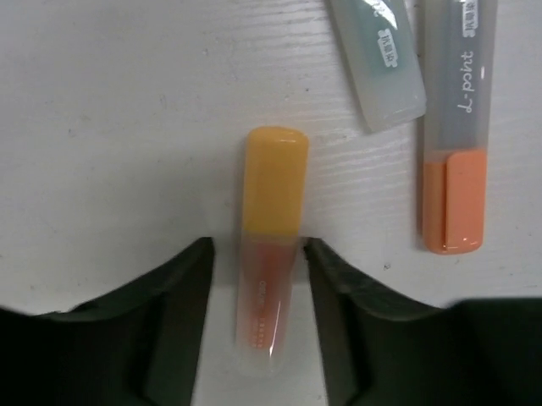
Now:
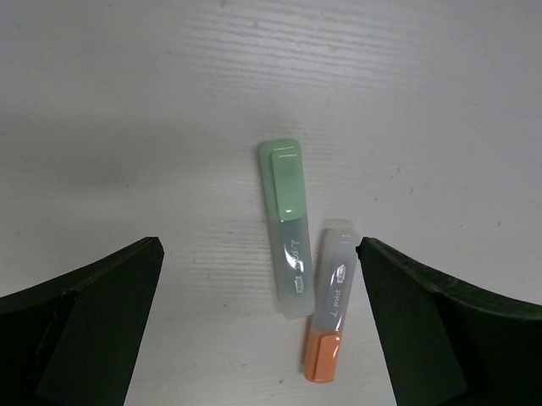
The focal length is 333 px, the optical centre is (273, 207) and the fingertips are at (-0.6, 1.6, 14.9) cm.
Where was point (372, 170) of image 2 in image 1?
out of view
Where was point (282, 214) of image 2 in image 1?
out of view
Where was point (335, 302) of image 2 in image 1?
[466, 81]
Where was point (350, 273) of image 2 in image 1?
[489, 14]
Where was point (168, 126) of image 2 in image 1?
out of view
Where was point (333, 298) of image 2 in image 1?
[459, 72]
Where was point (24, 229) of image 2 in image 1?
out of view
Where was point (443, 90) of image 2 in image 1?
out of view
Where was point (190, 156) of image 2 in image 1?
out of view
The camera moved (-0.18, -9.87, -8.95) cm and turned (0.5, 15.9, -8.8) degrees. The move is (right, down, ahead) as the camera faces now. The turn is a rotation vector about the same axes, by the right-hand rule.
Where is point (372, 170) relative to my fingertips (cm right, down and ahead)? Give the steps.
Match in image 1: out of view, so can't triangulate
Depth by eye: about 21.1 cm
Right of the camera = (x - centre x) * depth / focal length = (372 - 273) * 21.1 / 333 = 6.3 cm
Down from the camera = (y - centre y) * depth / focal length = (170 - 207) * 21.1 / 333 = -2.3 cm
Offset = (right, down, depth) - fingertips = (6.3, -2.3, 21.1) - (-0.6, 1.6, 14.9) = (6.9, -3.9, 6.2) cm
Between the fingers? no
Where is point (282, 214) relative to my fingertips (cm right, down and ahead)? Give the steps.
Match in image 1: out of view, so can't triangulate
Depth by eye: about 19.3 cm
Right of the camera = (x - centre x) * depth / focal length = (282 - 273) * 19.3 / 333 = 0.5 cm
Down from the camera = (y - centre y) * depth / focal length = (214 - 207) * 19.3 / 333 = 0.4 cm
Offset = (right, down, depth) - fingertips = (0.5, 0.4, 19.3) - (-0.6, 1.6, 14.9) = (1.1, -1.2, 4.4) cm
Between the fingers? no
